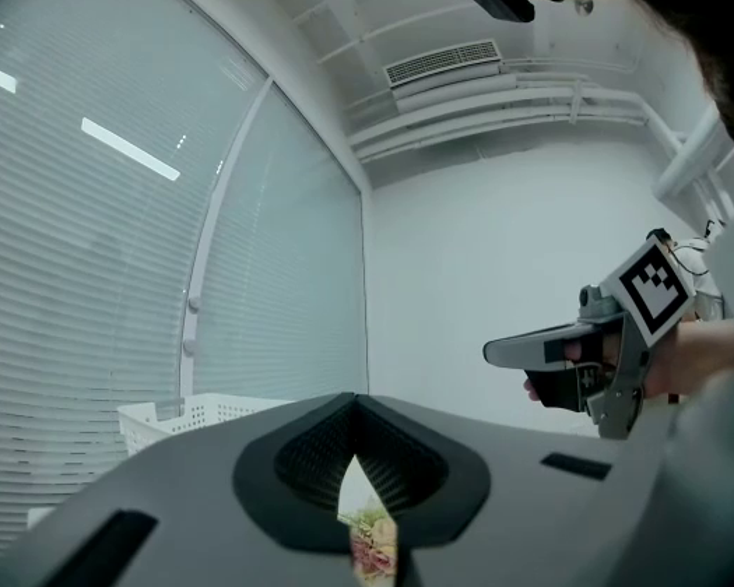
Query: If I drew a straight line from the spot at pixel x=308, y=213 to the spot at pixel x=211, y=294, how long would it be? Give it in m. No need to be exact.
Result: 0.63 m
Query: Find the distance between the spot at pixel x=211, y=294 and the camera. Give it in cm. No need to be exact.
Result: 49 cm
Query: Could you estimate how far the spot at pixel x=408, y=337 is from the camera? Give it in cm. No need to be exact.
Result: 138 cm
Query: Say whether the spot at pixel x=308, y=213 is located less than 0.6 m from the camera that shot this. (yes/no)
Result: no
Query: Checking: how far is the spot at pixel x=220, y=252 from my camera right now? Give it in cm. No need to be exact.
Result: 52 cm
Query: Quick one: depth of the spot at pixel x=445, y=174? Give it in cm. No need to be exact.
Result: 171 cm
